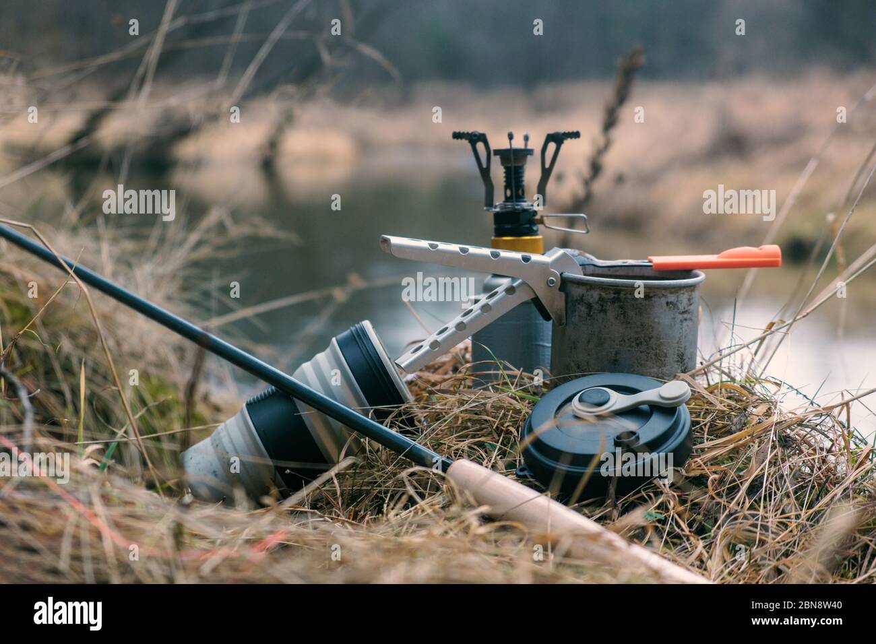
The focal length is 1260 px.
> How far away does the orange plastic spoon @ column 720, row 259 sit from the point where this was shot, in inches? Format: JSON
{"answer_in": 36.6}
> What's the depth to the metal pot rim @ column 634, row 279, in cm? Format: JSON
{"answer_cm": 94.8}
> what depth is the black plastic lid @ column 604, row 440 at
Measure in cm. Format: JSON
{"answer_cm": 81.9}
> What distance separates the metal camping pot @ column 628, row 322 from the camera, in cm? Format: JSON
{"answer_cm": 91.2}
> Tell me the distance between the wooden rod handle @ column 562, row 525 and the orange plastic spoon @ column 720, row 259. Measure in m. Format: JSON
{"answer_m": 0.264}
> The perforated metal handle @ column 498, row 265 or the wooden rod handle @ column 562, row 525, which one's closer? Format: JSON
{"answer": "wooden rod handle"}
